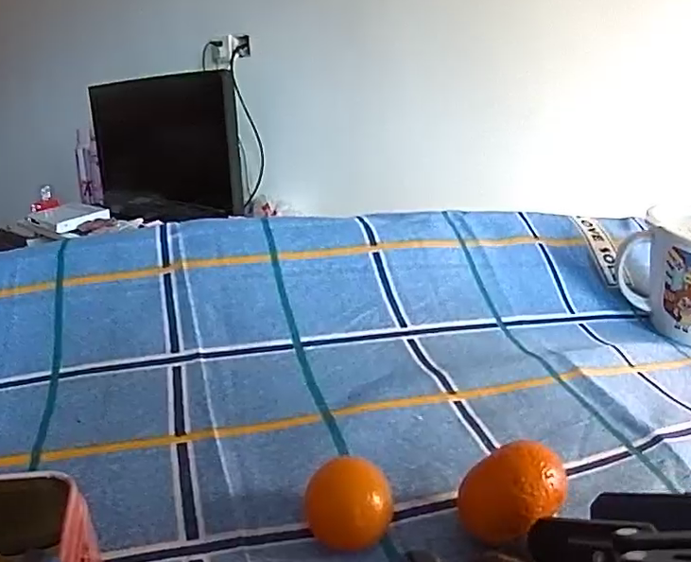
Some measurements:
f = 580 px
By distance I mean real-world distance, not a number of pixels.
Input: Point column 309, row 87 is how far from point column 632, row 417? Reply in plain English.
Output: The segment joining point column 632, row 417 and point column 309, row 87 has a length of 1.44 m.
Input: What depth does the camera see point column 632, row 417 at? Reply in plain English.
Output: The distance from the camera to point column 632, row 417 is 0.31 m.
Input: How far is point column 647, row 406 from where the picture was taken? Reply in plain English.
Output: The camera's distance to point column 647, row 406 comes out to 0.33 m.
Input: Which one is deeper in the image, point column 140, row 136 or point column 309, row 87? Reply in plain English.
Output: Of point column 309, row 87 and point column 140, row 136, the camera is farther from point column 140, row 136.
Input: From where the camera is, is point column 311, row 359 the more distant one compared to point column 446, row 201? Answer yes or no.
Output: no
Input: Measure the straight-line distance from point column 446, row 201 to point column 647, row 406. Reply in plain English.
Output: Between point column 446, row 201 and point column 647, row 406, the distance is 1.14 m.
Input: What's the as-the-crow-flies distance from point column 348, row 13 to point column 140, row 136? Reply in plain English.
Output: The direct distance between point column 348, row 13 and point column 140, row 136 works out to 0.84 m.
